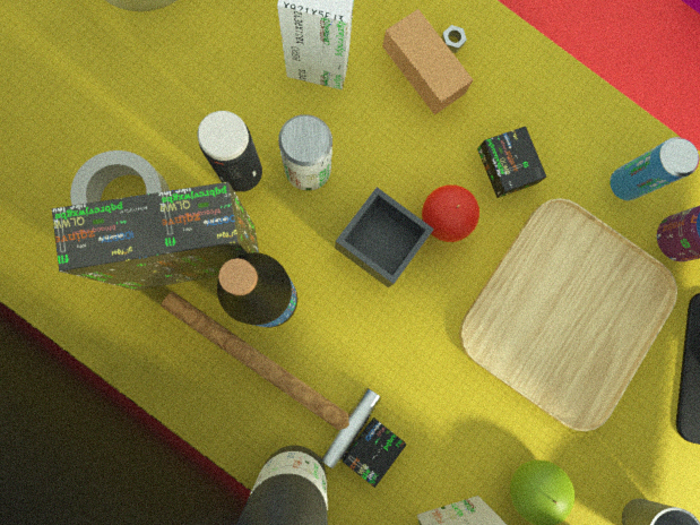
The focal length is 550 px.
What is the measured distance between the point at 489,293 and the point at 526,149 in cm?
21.3

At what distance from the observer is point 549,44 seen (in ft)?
2.764

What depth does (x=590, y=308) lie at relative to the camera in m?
0.787

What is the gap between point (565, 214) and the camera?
0.804m

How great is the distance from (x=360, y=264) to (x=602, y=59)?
1.482 m

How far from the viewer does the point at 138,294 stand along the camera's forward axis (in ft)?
2.498

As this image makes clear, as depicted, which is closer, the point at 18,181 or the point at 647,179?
the point at 647,179

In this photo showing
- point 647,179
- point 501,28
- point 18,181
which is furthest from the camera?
point 501,28

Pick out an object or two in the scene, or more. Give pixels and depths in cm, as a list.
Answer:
- tray (569, 315): 78.4 cm
- box (426, 61): 77.8 cm
- can (305, 152): 67.4 cm

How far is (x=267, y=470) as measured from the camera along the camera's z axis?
2.092 ft

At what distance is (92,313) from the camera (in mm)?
755

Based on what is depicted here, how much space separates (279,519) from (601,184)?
2.130 feet

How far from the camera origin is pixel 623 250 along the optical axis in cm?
80.1

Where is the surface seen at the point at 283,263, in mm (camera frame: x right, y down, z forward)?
(-93, 1, 777)

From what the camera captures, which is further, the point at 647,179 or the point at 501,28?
the point at 501,28

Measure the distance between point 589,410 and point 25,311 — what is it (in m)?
0.785

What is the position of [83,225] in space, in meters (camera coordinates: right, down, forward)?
(-0.260, -0.036, 0.550)

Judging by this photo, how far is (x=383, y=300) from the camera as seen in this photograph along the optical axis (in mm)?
777
